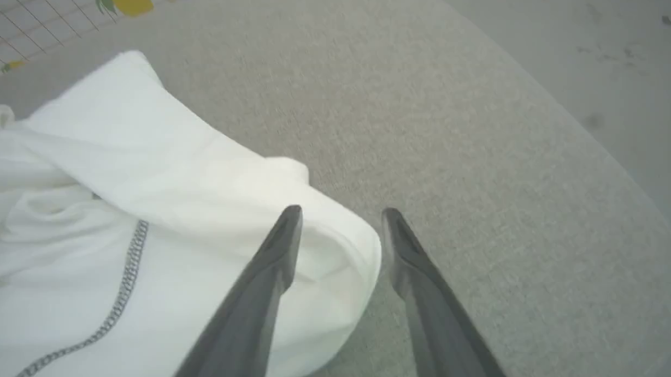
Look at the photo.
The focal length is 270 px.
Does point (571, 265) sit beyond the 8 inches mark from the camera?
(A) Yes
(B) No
B
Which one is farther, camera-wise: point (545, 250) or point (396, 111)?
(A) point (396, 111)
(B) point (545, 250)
A
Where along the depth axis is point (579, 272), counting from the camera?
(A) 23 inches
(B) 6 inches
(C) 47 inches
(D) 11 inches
B
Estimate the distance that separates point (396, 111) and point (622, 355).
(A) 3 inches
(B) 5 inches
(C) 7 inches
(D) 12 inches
C
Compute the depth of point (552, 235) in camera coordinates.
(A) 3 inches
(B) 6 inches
B
